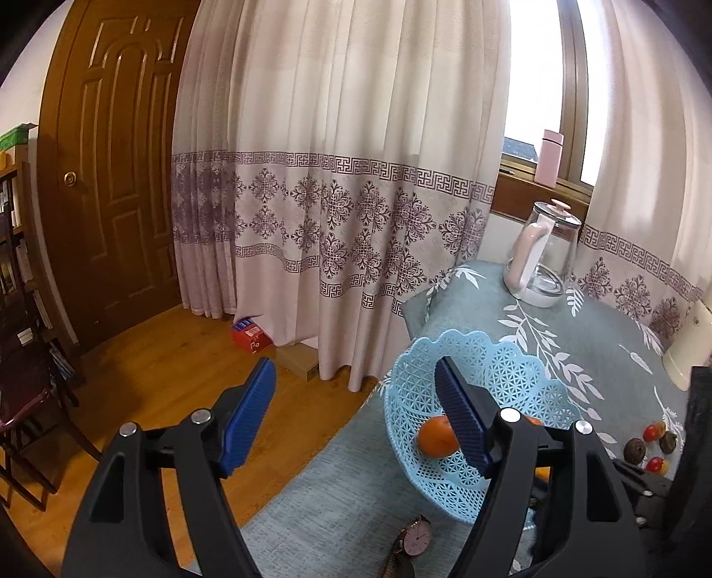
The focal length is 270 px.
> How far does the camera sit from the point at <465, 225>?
approximately 67.5 centimeters
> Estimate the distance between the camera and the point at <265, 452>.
approximately 83.1 centimeters
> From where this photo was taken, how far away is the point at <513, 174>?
approximately 61.6 centimeters
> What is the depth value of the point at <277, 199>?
approximately 100.7 centimeters
